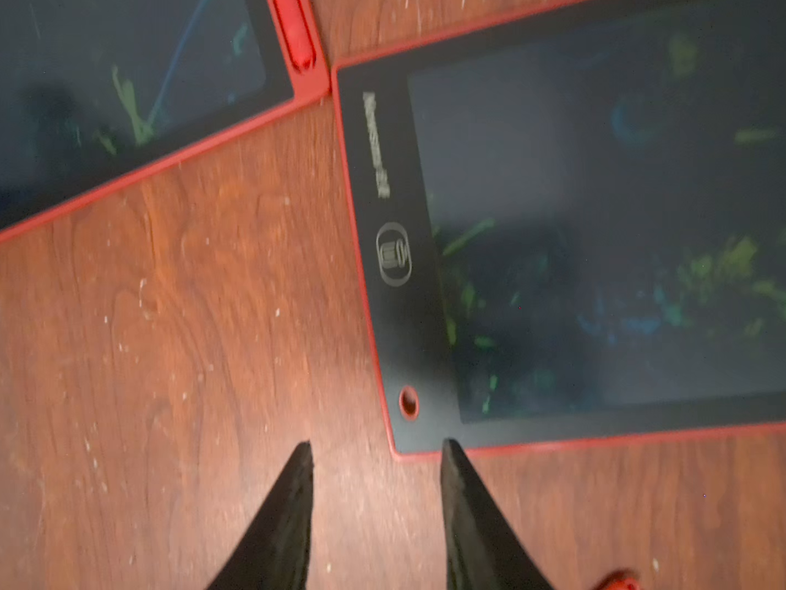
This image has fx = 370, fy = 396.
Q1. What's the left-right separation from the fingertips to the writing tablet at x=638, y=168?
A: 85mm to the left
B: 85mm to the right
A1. B

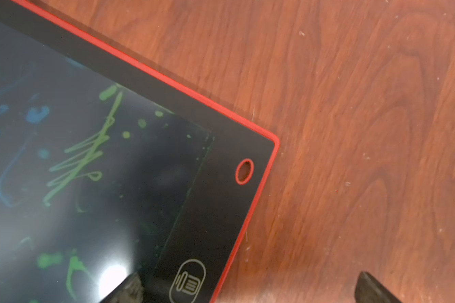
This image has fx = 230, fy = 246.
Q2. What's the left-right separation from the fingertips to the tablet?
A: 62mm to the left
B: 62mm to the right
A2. A

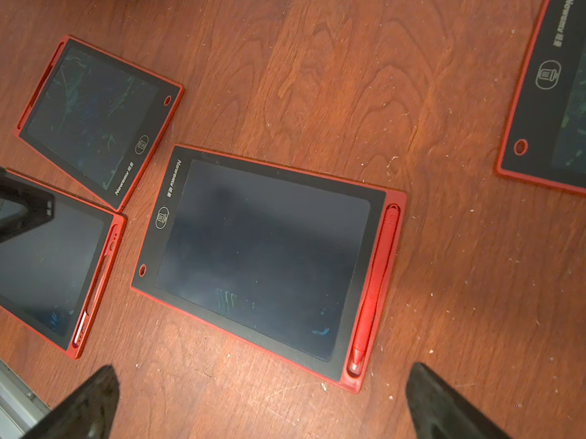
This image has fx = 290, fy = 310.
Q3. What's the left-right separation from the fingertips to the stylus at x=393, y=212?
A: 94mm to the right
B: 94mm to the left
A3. A

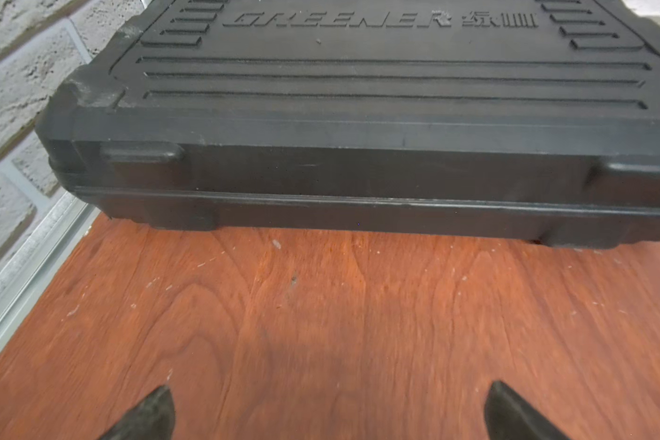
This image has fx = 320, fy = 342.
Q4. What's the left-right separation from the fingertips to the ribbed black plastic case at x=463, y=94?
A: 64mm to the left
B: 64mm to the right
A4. B

